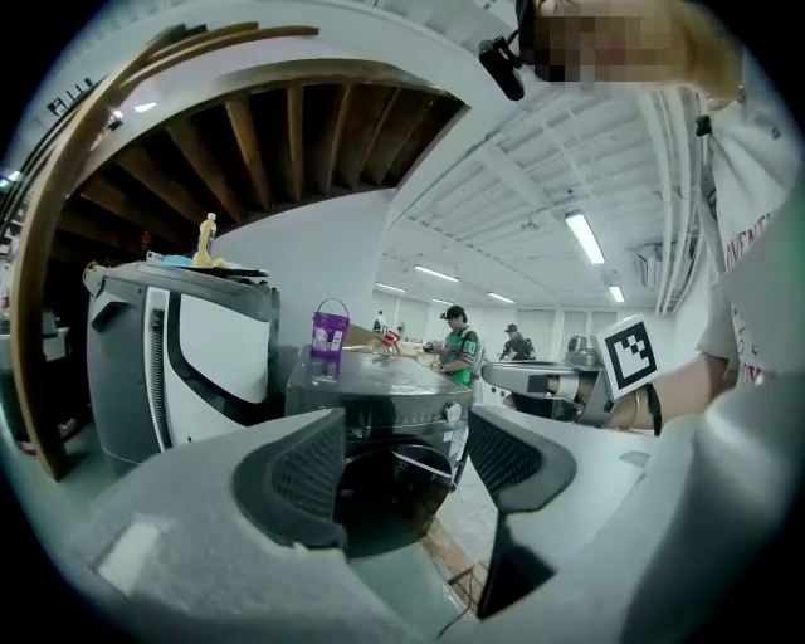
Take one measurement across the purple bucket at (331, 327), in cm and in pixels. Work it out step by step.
Actual size ~ 13.6 cm
Edges: (314, 328), (346, 330)
Apparent size = sqrt((346 - 314)**2 + (330 - 328)**2) = 32 px
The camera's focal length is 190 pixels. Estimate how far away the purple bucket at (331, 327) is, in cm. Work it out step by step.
Distance from the camera = focal length * actual size / apparent size = 190 * 13.6 / 32 = 80.8 cm
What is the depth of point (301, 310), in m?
1.638
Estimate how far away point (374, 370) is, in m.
0.697
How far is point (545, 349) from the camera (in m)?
4.827
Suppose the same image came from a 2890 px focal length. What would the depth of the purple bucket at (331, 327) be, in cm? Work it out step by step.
Distance from the camera = focal length * actual size / apparent size = 2890 * 13.6 / 32 = 1228.2 cm
